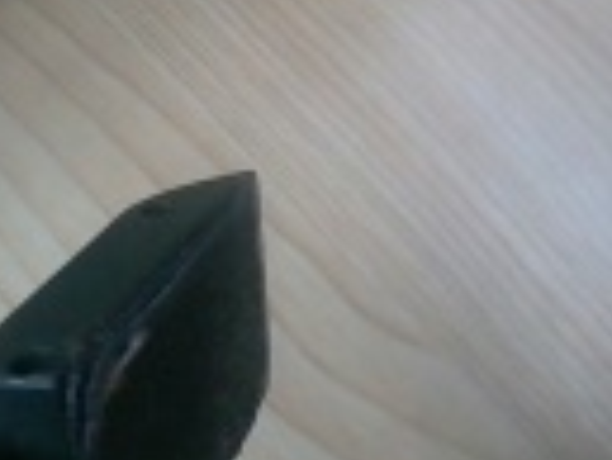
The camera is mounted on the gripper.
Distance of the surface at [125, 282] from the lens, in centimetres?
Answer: 7.8
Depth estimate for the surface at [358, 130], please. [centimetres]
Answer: 17.2
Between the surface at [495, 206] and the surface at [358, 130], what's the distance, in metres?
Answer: 0.028
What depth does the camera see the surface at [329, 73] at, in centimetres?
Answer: 17.9
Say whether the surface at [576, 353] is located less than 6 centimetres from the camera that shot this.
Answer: nope
